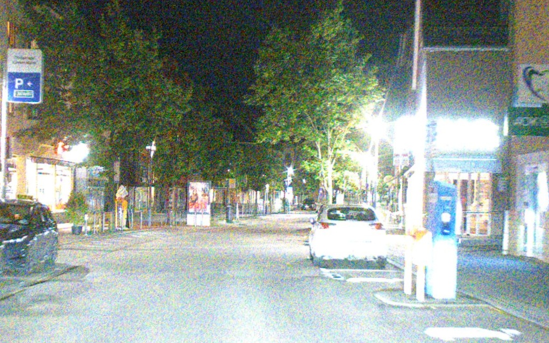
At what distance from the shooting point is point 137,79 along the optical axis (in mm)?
36836

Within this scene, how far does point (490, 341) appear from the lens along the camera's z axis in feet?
31.7

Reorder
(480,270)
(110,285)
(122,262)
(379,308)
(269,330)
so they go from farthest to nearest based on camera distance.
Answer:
1. (122,262)
2. (480,270)
3. (110,285)
4. (379,308)
5. (269,330)

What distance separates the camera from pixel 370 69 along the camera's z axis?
40.2 m

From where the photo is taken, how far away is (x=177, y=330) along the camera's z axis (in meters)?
10.4

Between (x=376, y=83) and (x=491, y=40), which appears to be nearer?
(x=491, y=40)

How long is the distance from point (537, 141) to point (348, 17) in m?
15.8

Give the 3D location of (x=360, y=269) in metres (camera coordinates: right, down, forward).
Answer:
(1.93, 2.09, 19.33)

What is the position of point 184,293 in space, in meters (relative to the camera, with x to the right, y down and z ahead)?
(-1.52, 1.95, 14.42)

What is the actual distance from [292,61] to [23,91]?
16.0 meters

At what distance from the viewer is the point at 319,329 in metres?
10.4

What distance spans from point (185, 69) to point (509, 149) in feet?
98.4

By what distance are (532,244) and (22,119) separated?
25.5 m

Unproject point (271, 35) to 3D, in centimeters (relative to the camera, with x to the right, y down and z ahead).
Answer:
(-12, -554, 3725)

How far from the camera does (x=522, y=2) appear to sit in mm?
25231

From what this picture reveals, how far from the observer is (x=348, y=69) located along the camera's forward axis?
39681mm

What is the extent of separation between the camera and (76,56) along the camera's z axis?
37.1 meters

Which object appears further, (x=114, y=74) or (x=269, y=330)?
(x=114, y=74)

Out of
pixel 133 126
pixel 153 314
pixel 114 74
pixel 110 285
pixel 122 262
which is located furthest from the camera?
pixel 114 74

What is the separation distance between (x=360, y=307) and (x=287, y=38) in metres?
28.1

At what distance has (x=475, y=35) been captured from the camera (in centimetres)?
3162

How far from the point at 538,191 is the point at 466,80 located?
29.9ft

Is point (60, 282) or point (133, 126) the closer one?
point (60, 282)
